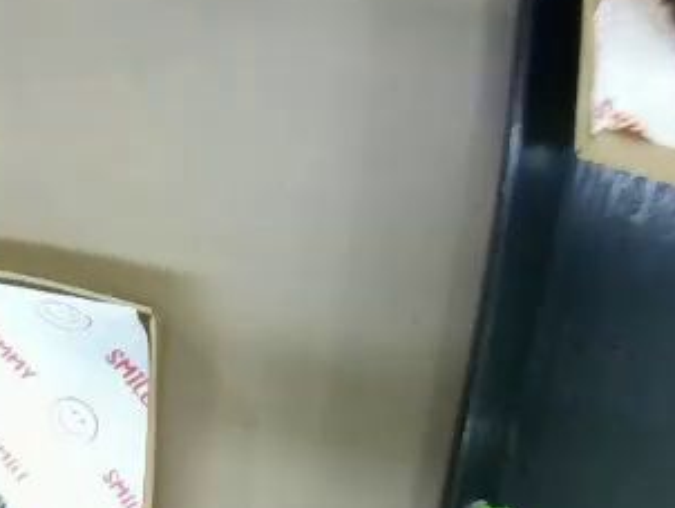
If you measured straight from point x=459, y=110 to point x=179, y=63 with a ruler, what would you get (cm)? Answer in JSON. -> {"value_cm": 8.0}
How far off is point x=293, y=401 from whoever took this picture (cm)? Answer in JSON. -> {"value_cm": 24.1}
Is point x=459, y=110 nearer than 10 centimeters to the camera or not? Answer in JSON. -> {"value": false}
